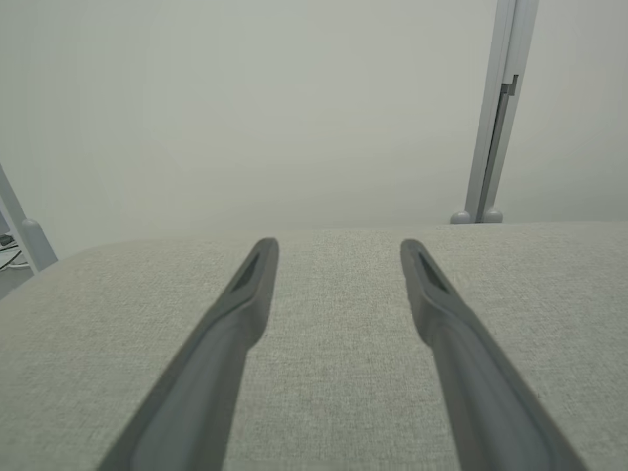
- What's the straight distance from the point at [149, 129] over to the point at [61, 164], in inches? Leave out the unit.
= 8.9
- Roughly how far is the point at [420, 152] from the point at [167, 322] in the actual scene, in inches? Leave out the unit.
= 20.4
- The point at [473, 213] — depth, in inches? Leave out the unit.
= 25.8
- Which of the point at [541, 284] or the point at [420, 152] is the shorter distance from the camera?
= point at [541, 284]
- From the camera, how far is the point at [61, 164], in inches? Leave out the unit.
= 27.7
